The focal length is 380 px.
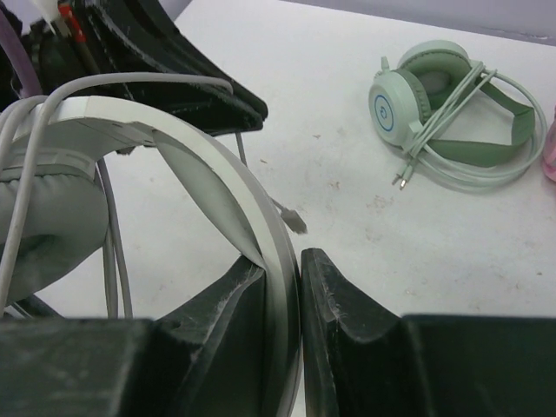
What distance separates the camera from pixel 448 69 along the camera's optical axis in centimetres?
48.6

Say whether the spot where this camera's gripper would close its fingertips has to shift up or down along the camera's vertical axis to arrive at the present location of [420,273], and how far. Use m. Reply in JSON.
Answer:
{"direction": "down", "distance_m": 0.061}

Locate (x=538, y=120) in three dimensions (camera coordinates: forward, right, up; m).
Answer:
(0.484, 0.347, 0.118)

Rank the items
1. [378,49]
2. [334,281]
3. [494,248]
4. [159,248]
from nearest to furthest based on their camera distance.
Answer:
[334,281] → [494,248] → [159,248] → [378,49]

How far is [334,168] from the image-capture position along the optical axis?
1.820ft

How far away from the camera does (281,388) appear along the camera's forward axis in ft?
0.36

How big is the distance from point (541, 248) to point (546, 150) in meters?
0.12

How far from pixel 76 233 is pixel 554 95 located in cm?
61.5

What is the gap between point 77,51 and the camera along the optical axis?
23.0 centimetres

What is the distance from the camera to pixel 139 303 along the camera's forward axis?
53.7 centimetres

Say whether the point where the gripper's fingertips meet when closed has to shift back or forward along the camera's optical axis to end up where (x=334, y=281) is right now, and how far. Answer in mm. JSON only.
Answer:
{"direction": "back", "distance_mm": 47}

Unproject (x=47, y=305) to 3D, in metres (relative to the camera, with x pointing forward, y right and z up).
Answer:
(0.578, -0.348, -0.146)

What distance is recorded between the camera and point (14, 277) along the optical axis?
0.16m

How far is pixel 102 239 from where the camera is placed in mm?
192

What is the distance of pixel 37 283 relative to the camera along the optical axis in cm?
16.6

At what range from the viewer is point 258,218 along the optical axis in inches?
4.71

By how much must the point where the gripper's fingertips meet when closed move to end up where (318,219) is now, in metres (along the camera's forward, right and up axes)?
(0.375, 0.054, 0.003)

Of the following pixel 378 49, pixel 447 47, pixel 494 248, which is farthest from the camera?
pixel 378 49

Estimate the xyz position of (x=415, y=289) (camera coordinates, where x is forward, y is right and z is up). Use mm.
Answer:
(448, 166, -98)

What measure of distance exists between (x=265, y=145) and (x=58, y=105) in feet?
1.56

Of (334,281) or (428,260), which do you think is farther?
(428,260)

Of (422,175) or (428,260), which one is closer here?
(428,260)

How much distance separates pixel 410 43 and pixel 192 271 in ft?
1.69

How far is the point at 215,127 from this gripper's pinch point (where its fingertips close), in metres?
0.15

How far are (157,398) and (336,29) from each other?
75.2 centimetres

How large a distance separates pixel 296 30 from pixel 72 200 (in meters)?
0.66

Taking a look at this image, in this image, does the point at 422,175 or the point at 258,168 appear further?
the point at 258,168
